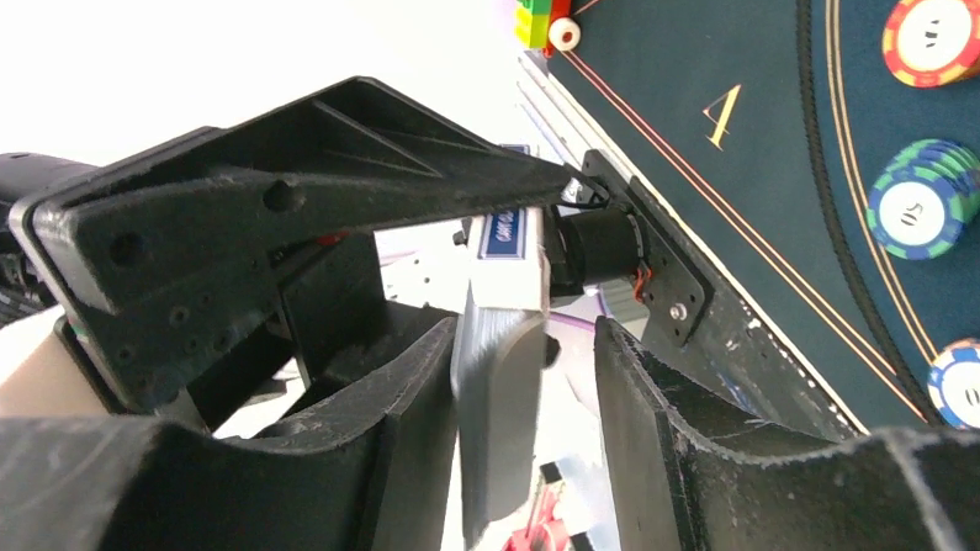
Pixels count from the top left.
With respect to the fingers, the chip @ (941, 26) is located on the right.
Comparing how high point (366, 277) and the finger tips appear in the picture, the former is higher.
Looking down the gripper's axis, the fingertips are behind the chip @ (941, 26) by 4.8 in.
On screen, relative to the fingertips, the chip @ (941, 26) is higher.
